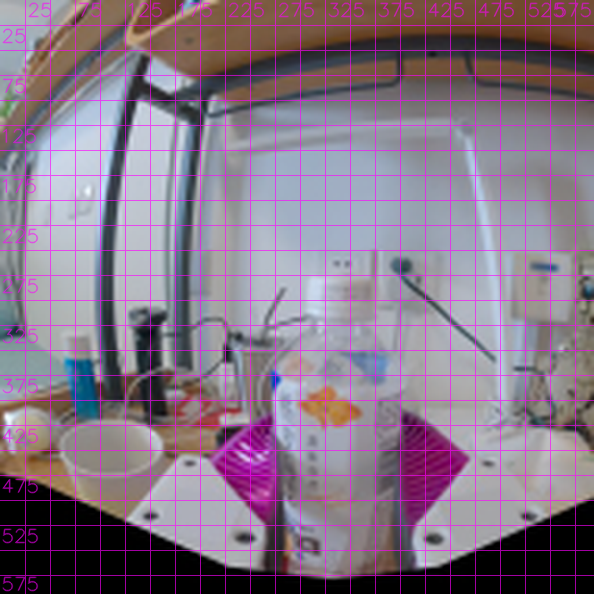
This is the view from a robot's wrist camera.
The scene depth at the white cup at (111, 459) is 22.7 cm.
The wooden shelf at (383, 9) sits 24.7 cm from the camera.
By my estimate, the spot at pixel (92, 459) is 21.0 cm from the camera.
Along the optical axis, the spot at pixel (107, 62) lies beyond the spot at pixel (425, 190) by 30.5 cm.
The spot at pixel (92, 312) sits 80.0 cm from the camera.
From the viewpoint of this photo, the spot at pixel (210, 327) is 58.4 cm away.
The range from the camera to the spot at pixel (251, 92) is 46.5 cm.
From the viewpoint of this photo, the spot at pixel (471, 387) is 40.5 cm away.
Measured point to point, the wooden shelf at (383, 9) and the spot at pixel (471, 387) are 49.8 cm apart.
